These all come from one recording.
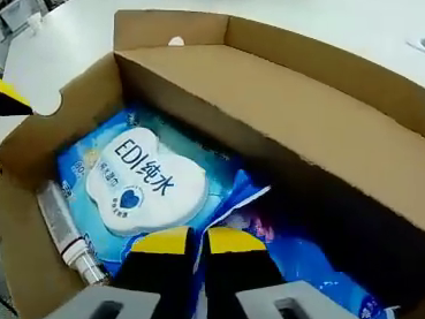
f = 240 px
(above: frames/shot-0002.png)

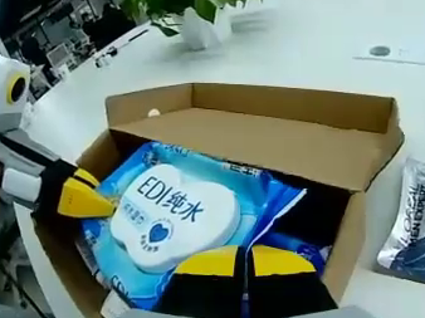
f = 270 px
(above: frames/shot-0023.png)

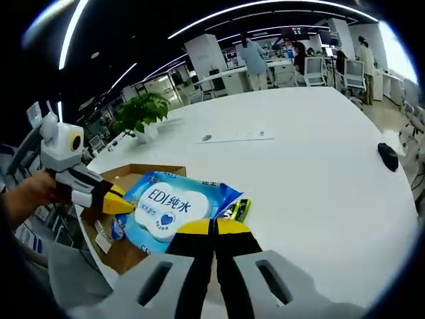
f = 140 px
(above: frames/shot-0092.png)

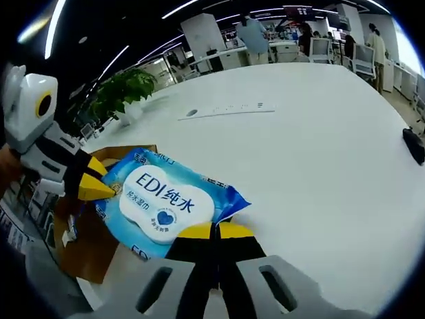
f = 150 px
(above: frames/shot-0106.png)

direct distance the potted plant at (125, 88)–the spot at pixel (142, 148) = 569mm
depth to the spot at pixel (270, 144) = 235mm
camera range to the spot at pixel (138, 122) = 618mm
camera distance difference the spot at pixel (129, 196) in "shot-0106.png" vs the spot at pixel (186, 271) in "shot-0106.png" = 84mm
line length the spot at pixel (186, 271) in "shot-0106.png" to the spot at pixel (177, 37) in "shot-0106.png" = 6643mm
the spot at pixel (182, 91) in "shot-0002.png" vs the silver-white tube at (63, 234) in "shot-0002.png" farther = the silver-white tube at (63, 234) in "shot-0002.png"
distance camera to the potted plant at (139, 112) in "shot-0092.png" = 645mm
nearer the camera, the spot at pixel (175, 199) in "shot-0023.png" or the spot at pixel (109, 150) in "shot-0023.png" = the spot at pixel (175, 199) in "shot-0023.png"
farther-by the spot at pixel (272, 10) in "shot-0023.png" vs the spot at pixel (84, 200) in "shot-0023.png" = 539mm
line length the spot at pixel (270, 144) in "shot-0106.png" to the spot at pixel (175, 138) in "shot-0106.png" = 233mm
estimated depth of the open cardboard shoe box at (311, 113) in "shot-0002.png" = 138mm
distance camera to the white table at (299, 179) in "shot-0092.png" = 257mm
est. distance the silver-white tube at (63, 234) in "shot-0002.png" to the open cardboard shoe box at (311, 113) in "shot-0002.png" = 200mm
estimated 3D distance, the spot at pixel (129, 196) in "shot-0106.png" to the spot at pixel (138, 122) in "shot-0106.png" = 592mm
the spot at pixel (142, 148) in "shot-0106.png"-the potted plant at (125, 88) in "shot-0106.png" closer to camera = the spot at pixel (142, 148) in "shot-0106.png"
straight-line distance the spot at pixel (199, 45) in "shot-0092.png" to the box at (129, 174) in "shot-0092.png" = 5903mm
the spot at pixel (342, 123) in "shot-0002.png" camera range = 135mm
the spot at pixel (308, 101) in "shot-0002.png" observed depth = 155mm
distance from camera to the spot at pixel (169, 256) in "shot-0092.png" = 56mm
